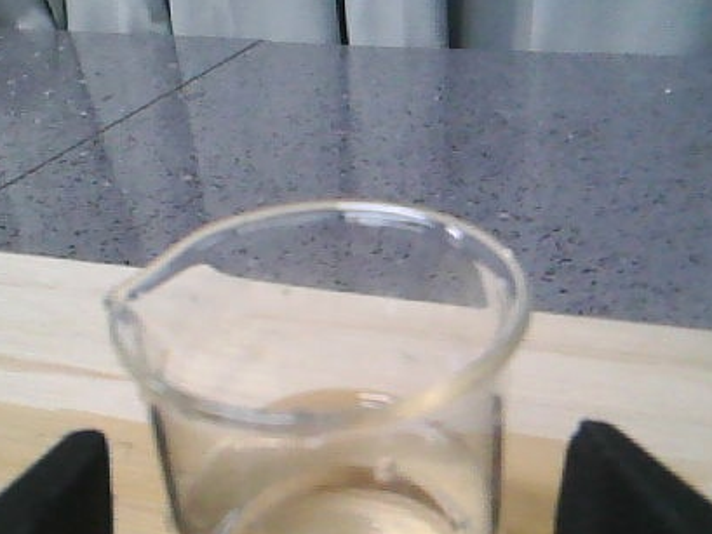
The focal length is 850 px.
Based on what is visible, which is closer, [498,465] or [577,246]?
[498,465]

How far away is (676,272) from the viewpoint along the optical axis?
25.5 centimetres

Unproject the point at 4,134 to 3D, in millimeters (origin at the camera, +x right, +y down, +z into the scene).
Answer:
(-166, -62, 402)

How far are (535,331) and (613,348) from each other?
0.018 meters

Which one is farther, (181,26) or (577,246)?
(181,26)

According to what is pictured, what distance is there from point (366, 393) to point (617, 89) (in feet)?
0.939

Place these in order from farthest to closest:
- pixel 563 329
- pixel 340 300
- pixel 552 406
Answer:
1. pixel 340 300
2. pixel 563 329
3. pixel 552 406

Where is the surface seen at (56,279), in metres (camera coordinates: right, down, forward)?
(-0.081, 0.003, 0.232)

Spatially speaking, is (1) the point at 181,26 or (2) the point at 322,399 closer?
(2) the point at 322,399

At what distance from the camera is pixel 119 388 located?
0.186m

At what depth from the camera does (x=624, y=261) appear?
0.859 ft

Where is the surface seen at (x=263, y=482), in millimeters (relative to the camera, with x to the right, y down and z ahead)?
(-14, 32, 128)

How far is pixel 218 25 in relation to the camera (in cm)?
54.9

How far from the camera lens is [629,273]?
0.255 metres

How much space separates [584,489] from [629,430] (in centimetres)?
7.3

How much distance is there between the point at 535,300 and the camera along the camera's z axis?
0.245m

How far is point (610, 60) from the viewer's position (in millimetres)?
458

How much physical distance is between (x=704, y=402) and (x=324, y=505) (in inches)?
3.38

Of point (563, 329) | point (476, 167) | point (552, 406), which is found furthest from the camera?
point (476, 167)

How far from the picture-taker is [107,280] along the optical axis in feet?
0.752

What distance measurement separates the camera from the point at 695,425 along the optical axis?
165mm

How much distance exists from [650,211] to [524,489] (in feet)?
0.674

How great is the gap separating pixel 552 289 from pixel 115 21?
1.412 ft
